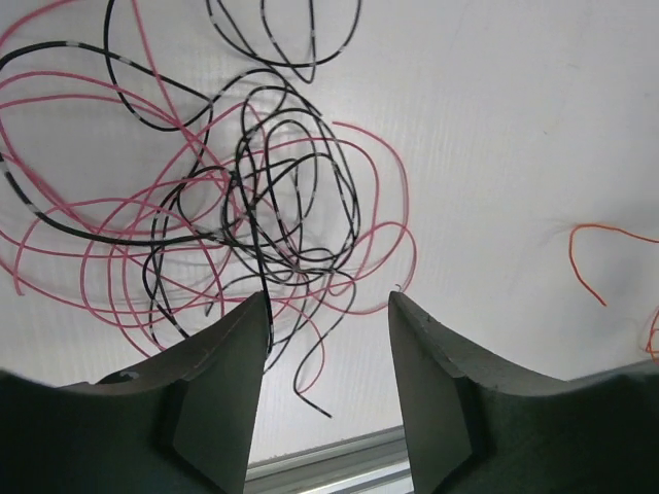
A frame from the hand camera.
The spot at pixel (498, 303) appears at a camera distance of 11.9 inches.
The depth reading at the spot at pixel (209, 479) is 3.1 inches.
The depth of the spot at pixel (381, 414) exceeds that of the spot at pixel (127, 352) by 3.6 inches.
